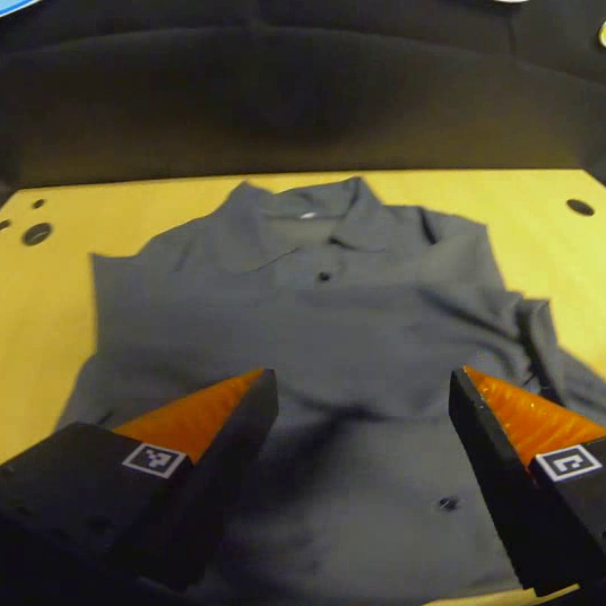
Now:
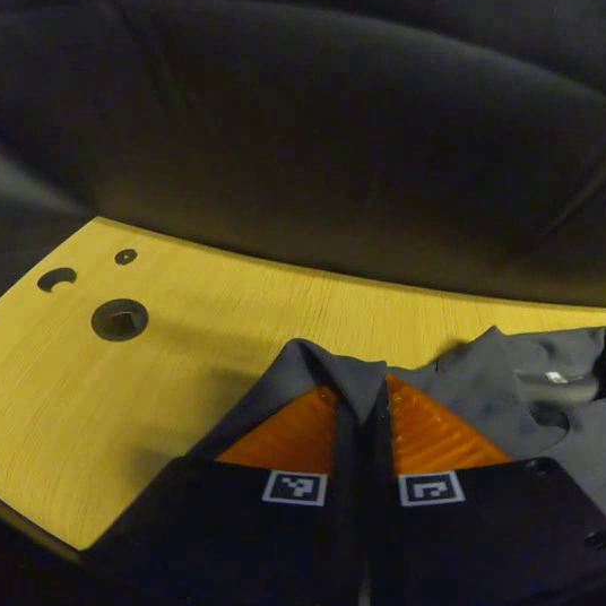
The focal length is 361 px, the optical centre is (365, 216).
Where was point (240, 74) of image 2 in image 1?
[67, 77]
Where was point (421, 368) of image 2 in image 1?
[199, 214]
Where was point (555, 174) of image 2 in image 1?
[223, 77]
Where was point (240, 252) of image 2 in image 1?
[100, 178]
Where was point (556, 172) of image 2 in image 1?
[223, 76]
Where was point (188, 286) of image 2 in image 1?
[74, 204]
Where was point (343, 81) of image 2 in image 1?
[106, 67]
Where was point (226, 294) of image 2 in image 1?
[94, 202]
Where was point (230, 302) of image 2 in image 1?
[96, 205]
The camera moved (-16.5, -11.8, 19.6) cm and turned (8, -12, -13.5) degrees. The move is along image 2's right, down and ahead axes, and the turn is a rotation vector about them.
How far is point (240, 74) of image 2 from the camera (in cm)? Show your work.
In image 1: (67, 77)
Lens distortion: too large to triangulate
Depth by eye ≈ 18.1 cm
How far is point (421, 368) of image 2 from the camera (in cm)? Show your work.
In image 1: (199, 214)
Lens distortion: too large to triangulate
Depth by eye ≈ 26.8 cm
